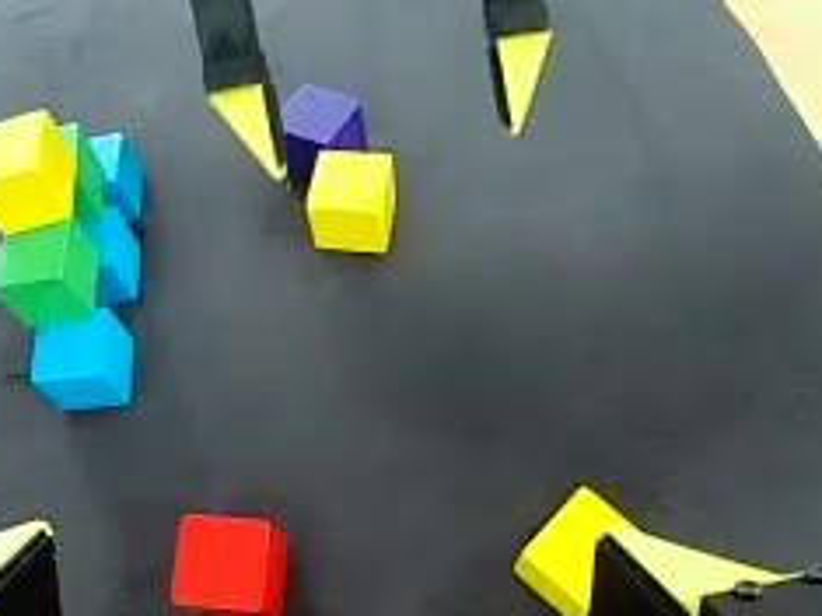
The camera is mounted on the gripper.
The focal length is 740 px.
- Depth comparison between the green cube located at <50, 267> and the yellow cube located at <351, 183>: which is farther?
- The yellow cube.
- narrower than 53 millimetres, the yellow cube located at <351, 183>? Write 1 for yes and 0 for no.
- 1
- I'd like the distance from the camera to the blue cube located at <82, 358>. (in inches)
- 10.5 inches.
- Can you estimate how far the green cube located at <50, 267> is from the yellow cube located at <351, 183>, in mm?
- 121 millimetres.
